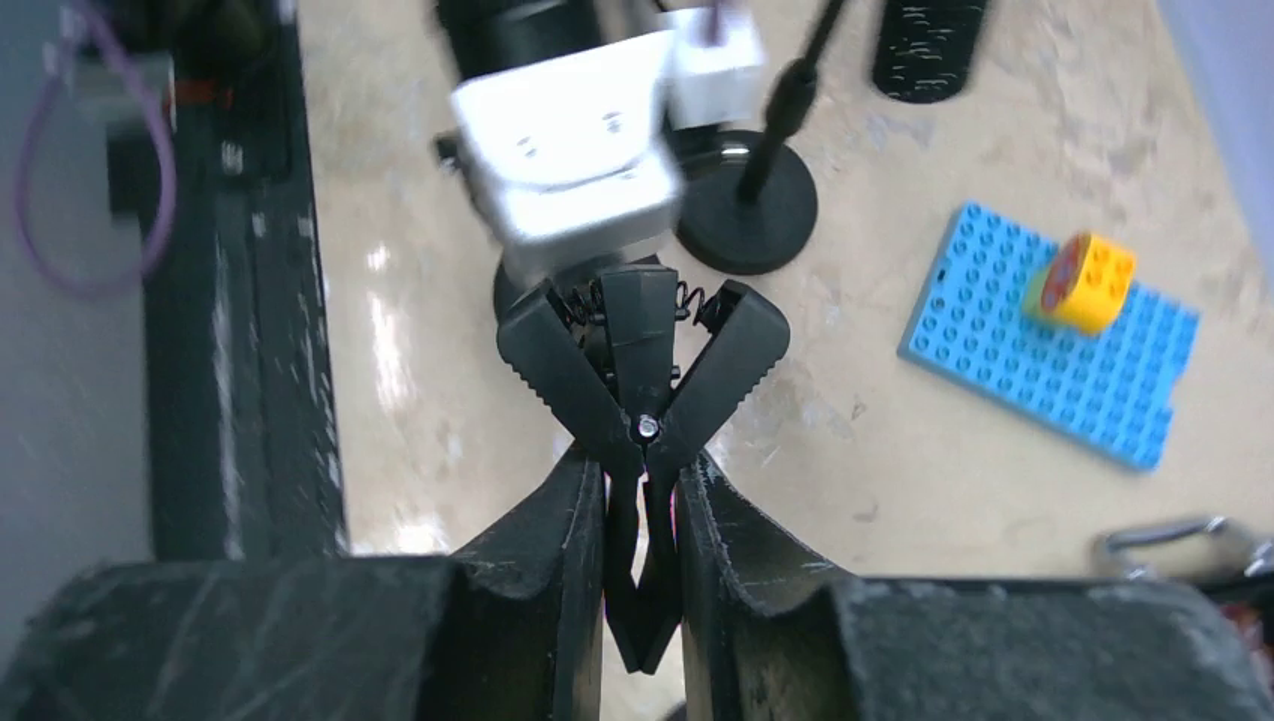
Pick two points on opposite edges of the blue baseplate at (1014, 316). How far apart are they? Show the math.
Real size ≈ 18.7 cm
Endpoints: (928, 275), (1169, 391)
Size in the image = √((1169 - 928)² + (391 - 275)²) = 267 px
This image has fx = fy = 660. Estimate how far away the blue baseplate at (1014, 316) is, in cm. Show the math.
Depth = focal length · real size / size in the image = 660 · 18.7 / 267 = 46.2 cm
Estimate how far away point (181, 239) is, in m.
0.431
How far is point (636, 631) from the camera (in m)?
0.126
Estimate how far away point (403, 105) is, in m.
0.474
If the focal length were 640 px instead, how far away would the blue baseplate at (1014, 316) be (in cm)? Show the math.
Depth = focal length · real size / size in the image = 640 · 18.7 / 267 = 44.8 cm
